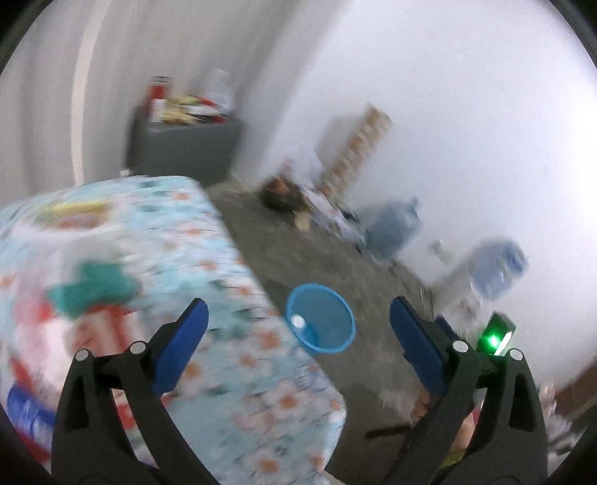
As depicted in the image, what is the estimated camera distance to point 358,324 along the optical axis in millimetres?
1012

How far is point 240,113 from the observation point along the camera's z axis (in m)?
1.23

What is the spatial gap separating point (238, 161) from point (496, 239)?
1.80 meters

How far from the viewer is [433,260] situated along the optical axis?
1441mm

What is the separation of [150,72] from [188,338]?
1.13 m

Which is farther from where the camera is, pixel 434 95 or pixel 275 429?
pixel 434 95

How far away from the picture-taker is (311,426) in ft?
0.78

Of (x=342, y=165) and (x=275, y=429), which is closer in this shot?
(x=275, y=429)

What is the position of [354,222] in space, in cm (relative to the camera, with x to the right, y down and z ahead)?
(36.6, -10.6, 152.1)

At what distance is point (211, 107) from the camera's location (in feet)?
3.24

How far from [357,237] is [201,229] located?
116.3 cm

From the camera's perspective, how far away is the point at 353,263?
133.6 cm

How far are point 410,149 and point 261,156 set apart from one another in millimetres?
936

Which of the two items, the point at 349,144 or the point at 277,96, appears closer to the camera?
the point at 277,96

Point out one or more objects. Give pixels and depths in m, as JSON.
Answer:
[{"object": "floral light-blue cover", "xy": [209, 239], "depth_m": 0.392}]

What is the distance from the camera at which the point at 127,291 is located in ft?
0.77

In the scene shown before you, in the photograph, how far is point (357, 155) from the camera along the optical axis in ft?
4.39

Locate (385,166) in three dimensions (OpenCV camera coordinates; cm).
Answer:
(56.2, -47.5, 139.8)
